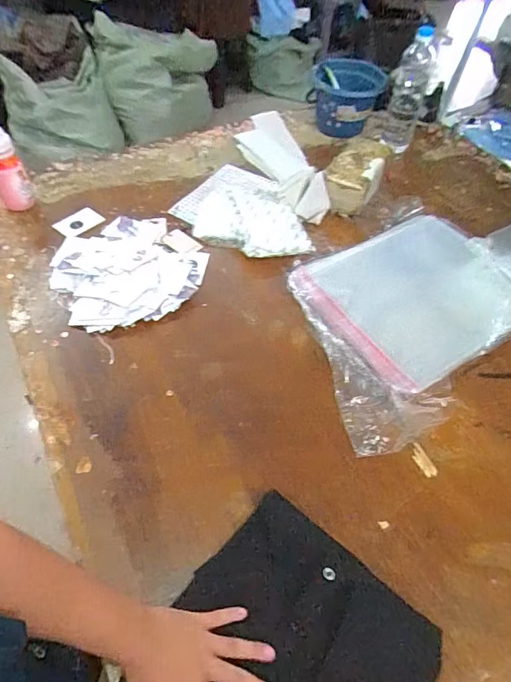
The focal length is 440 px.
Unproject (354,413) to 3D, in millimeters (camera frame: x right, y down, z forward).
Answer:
(156, 115, 693)

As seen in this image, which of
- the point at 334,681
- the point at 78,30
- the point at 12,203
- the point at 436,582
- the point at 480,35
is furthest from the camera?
the point at 78,30

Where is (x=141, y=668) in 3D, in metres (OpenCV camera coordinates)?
(-0.112, 0.324, 0.434)

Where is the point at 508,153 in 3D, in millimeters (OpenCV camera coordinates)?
(1061, -784, 1837)

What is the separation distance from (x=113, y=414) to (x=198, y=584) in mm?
279

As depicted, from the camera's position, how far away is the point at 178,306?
0.809m

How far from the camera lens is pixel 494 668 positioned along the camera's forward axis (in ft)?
1.653

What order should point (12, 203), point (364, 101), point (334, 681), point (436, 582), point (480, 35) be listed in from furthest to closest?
point (480, 35) > point (364, 101) > point (12, 203) > point (436, 582) > point (334, 681)

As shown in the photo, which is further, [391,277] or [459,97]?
[459,97]

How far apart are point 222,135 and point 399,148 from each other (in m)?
0.456

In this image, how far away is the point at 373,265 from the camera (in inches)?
33.19

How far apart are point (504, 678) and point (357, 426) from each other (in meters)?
0.334

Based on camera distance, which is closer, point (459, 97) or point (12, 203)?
point (12, 203)

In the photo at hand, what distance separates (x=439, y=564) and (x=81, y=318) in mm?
674

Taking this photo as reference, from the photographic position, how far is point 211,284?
2.808 ft

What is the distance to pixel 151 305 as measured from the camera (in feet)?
2.587

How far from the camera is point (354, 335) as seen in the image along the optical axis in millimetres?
772

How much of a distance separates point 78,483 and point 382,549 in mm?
425

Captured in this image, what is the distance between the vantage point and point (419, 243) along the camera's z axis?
864mm

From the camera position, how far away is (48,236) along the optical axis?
0.934 meters

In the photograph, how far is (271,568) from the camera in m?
0.550

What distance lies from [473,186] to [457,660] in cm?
96.1

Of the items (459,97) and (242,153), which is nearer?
(242,153)
